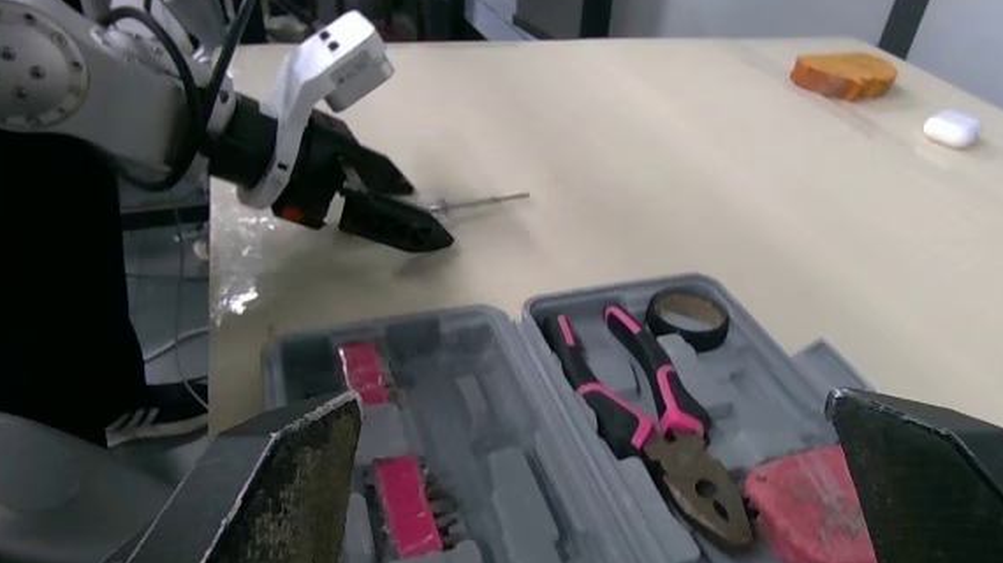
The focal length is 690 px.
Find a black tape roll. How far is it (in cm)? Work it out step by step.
Position in the image: (673, 305)
Edges: (649, 302), (728, 333)
Size in the image = sqrt((728 - 649)^2 + (333 - 302)^2) = 85 px
Actual size ≈ 4.4 cm
Depth = focal length * actual size / size in the image = 690 * 4.4 / 85 = 35.7 cm
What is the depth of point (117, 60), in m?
0.317
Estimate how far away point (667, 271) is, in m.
0.433
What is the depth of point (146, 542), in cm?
6.0
